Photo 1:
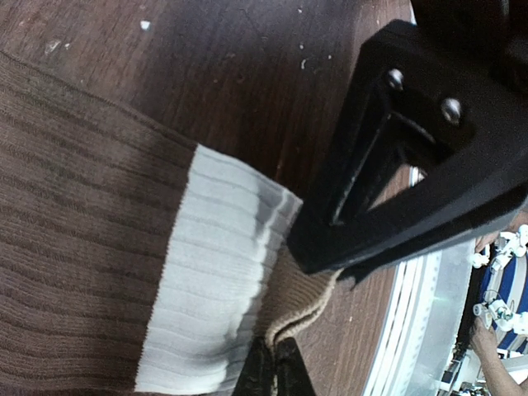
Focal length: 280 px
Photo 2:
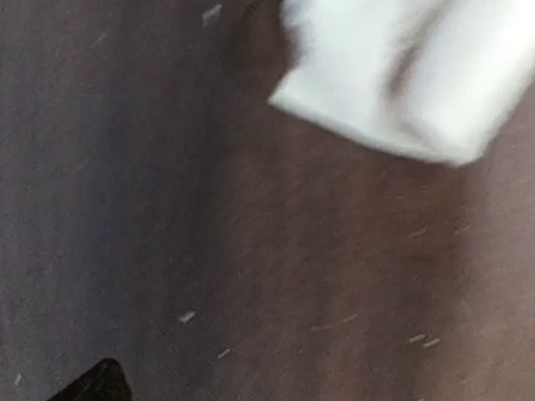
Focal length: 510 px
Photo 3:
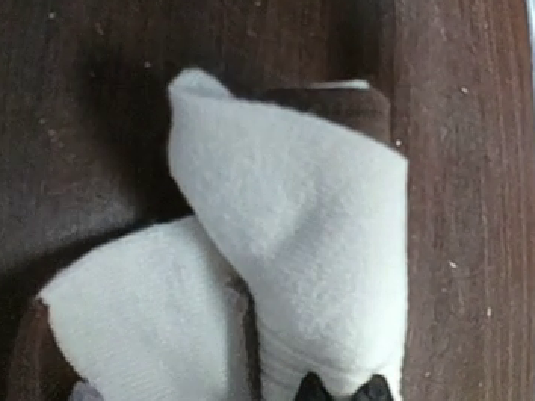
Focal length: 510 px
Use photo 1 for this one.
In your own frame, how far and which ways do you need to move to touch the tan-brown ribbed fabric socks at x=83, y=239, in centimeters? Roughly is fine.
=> left by 5 cm / up by 5 cm / back by 1 cm
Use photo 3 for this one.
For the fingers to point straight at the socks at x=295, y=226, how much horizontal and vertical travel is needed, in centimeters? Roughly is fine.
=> left by 1 cm / up by 4 cm
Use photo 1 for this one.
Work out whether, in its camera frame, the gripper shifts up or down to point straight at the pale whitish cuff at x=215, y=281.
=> up
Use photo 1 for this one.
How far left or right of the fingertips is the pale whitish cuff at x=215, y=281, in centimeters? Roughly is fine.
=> left by 2 cm
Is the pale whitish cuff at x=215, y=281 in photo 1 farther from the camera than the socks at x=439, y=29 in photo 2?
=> no
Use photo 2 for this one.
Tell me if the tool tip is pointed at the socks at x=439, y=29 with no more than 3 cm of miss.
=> no
